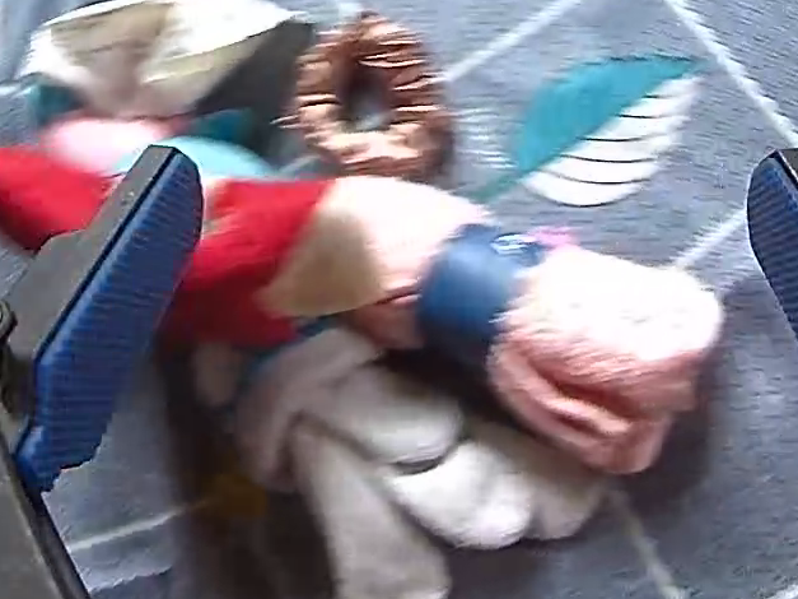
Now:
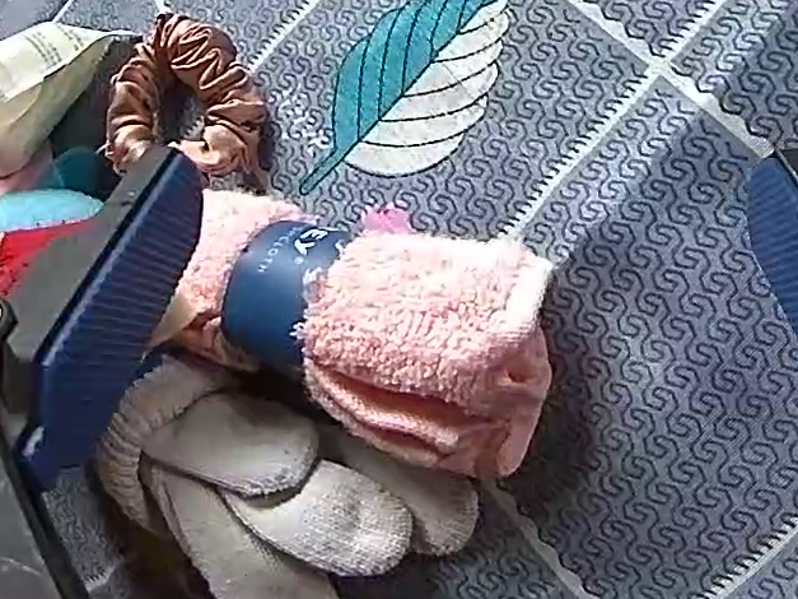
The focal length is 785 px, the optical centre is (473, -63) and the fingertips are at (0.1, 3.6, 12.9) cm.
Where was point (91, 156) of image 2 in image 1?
[251, 122]
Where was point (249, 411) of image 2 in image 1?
[399, 387]
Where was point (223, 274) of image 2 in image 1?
[428, 257]
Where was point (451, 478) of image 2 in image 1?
[580, 470]
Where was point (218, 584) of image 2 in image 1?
[337, 540]
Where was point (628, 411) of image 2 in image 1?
[742, 431]
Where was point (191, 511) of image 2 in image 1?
[327, 469]
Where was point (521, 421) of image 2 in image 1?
[660, 426]
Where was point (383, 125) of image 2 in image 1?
[564, 159]
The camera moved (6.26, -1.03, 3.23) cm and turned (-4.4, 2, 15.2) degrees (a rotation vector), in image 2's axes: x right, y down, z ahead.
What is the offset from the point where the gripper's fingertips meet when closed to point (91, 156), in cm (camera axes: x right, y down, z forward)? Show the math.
Match in image 1: (251, 122)
Lens distortion: too large to triangulate
Depth ≈ 25.6 cm
Right of the camera ≈ -14.1 cm
Down from the camera ≈ 8.0 cm
Offset = (right, down, depth) - fingertips = (-14.1, 8.0, 25.6) - (0.1, 3.6, 12.9) = (-14.2, 4.4, 12.7) cm
Would closing now pinch that exact spot? no
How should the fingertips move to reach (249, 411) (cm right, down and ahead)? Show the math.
Match in image 1: (399, 387)
Lens distortion: too large to triangulate
Depth ≈ 16.9 cm
Right of the camera ≈ -5.8 cm
Down from the camera ≈ 12.2 cm
Offset = (right, down, depth) - fingertips = (-5.8, 12.2, 16.9) - (0.1, 3.6, 12.9) = (-5.9, 8.6, 4.0) cm
Would closing now pinch that exact spot? no
